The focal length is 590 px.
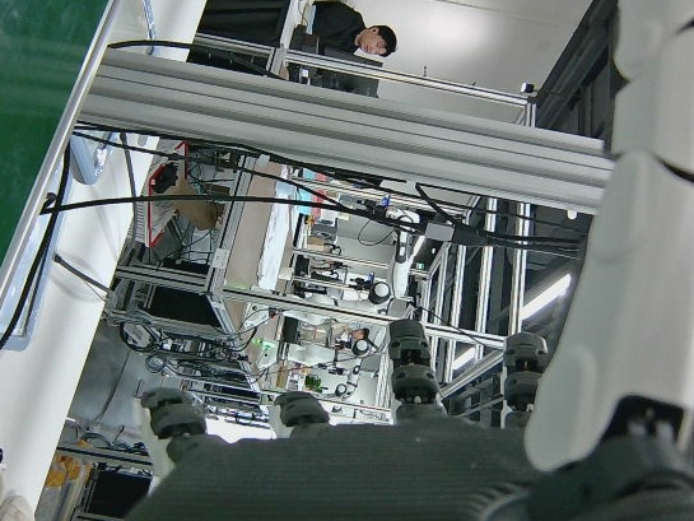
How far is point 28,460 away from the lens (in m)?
1.002

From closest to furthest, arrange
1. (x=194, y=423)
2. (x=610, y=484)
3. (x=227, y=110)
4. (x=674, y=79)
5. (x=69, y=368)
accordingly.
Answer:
(x=610, y=484)
(x=674, y=79)
(x=194, y=423)
(x=227, y=110)
(x=69, y=368)

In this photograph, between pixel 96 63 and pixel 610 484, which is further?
pixel 96 63

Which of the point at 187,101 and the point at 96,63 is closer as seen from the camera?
the point at 96,63

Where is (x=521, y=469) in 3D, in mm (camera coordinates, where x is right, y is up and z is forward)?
(30, -36, 102)

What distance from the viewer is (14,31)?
0.272 m

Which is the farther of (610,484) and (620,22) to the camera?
(620,22)

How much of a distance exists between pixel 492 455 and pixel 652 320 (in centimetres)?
4.2

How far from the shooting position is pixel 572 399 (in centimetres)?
8.5

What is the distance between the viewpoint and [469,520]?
0.090 meters

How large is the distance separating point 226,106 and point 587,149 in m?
0.316

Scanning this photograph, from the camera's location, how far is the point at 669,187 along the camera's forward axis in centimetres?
8.4

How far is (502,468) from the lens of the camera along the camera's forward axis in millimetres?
102

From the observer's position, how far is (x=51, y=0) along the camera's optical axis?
0.300 m

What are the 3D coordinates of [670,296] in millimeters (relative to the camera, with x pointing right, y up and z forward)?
(44, -5, 79)

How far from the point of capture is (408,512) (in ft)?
0.309

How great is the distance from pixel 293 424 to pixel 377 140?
13.04 inches

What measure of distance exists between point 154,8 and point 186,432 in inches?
43.46

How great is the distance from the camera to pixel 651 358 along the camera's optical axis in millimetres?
79

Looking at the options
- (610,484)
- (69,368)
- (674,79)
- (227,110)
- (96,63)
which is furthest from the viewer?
(69,368)

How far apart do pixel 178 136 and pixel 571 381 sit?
19.09 inches

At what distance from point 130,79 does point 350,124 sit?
7.63 inches

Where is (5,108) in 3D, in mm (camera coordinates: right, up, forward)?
(-158, 70, 277)
